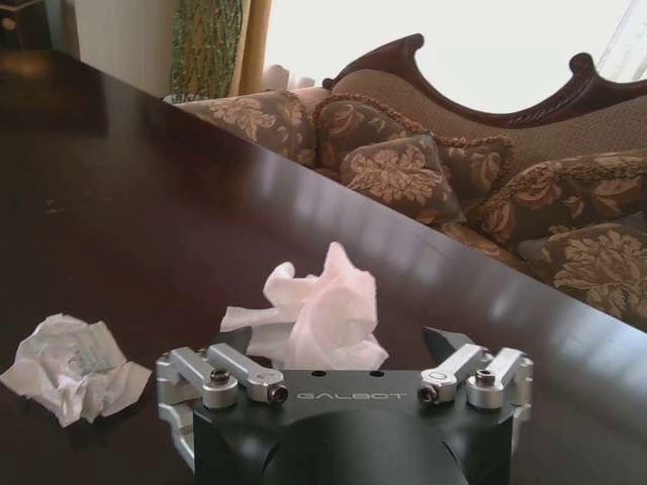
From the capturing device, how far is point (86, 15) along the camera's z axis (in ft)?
6.75

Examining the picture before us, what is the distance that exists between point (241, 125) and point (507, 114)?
3.077 feet

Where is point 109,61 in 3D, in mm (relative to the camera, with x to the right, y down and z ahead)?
(-1218, -1067, 2262)

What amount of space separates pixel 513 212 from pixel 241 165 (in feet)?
3.37

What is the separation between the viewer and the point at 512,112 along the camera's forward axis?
4.620ft

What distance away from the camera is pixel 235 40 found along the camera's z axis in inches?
73.35

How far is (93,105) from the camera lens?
46.9 centimetres

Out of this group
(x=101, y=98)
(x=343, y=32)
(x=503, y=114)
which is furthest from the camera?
(x=343, y=32)

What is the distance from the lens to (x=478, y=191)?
129.9 cm

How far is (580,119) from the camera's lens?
127.3cm

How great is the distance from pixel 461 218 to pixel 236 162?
0.93 meters

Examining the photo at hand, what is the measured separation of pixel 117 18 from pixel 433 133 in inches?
76.50

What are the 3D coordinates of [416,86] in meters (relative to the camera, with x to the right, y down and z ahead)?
(0.365, -0.610, 1.508)

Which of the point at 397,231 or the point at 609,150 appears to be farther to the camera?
the point at 609,150

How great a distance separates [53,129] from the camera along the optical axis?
40.2 cm

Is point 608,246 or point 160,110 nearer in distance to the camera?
point 160,110

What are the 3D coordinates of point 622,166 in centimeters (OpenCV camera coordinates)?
(83.1, -21.9, 108.2)

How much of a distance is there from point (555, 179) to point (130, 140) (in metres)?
1.15

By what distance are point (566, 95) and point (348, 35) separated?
1.27 meters

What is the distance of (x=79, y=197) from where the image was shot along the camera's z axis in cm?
32.0

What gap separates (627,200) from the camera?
1.07 metres

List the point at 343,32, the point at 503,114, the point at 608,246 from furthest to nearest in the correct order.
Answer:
the point at 343,32 → the point at 503,114 → the point at 608,246

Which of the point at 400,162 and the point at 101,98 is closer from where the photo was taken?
the point at 101,98
